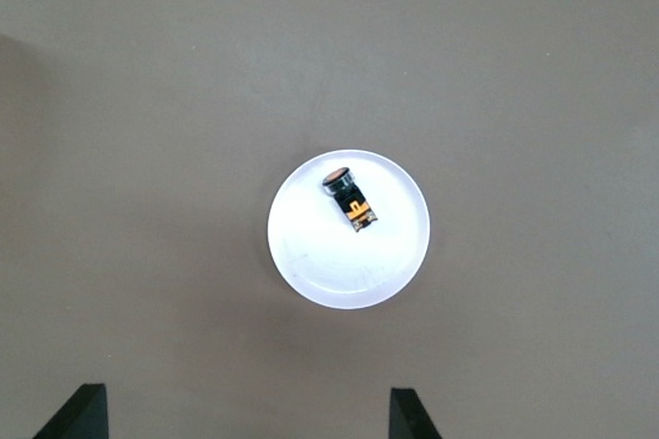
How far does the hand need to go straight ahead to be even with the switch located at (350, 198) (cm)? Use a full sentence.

Along the tool axis, the switch located at (350, 198) sits beyond the tool tip by 37.8 centimeters.

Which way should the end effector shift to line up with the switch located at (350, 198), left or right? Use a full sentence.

With respect to the fingers, the switch located at (350, 198) is located on the right.

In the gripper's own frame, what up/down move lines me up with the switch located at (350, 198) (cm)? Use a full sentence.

In the end effector's frame, the vertical correction needed to align with the switch located at (350, 198) is 4.4 centimeters up.

